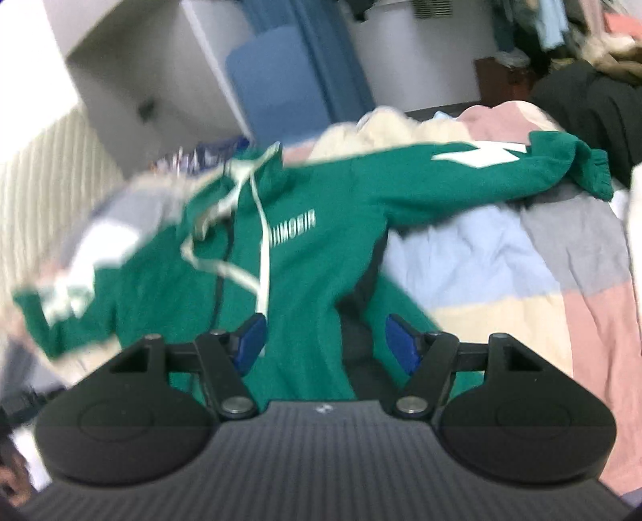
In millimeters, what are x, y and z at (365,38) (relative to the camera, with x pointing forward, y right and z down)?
(1752, 294, -1549)

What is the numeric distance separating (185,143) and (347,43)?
129.0cm

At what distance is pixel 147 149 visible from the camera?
4.370 ft

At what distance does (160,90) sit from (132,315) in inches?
55.09

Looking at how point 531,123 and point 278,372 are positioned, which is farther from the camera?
point 531,123

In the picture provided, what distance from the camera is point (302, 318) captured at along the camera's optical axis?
1.158 ft

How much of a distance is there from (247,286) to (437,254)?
0.272 m

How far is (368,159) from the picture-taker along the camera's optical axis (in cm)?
52.6

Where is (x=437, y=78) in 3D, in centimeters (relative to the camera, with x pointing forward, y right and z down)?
(187.0, 84.5, -130.5)

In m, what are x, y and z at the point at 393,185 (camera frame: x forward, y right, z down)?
(0.413, 0.097, -0.094)

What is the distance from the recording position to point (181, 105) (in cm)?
132.8

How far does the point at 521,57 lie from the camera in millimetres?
1332

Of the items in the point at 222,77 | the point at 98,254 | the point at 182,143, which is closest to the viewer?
the point at 98,254

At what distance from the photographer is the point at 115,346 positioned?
44.2 centimetres

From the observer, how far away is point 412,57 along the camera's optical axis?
179.5 cm

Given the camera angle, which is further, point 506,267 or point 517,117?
point 517,117

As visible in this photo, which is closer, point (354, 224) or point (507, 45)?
point (354, 224)

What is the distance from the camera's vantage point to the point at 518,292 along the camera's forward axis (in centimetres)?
28.2

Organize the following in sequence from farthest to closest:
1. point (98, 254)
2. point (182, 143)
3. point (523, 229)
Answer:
point (182, 143) → point (98, 254) → point (523, 229)

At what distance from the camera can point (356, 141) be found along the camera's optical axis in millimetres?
674

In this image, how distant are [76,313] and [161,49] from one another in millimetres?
1354

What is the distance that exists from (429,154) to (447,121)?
0.199 m

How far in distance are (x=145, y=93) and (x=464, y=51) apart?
2171mm
